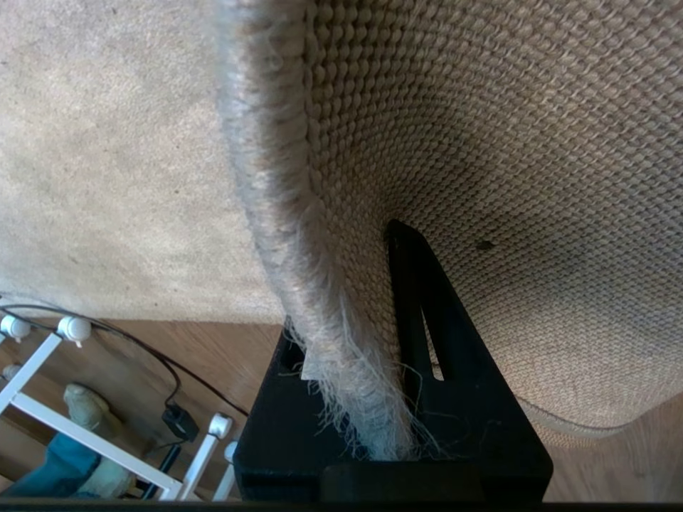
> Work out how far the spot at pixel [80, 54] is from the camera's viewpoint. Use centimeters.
The camera is 33.8 centimeters from the spot at pixel [80, 54].
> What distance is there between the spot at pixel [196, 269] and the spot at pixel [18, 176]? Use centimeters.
They're about 21.7 centimeters apart.
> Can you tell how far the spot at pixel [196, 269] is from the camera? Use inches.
20.1 inches or so.
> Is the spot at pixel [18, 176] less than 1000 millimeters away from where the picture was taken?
Yes.
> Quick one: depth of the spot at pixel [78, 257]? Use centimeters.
It's about 58.5 centimeters away.
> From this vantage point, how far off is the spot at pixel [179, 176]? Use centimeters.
Roughly 40.3 centimeters.
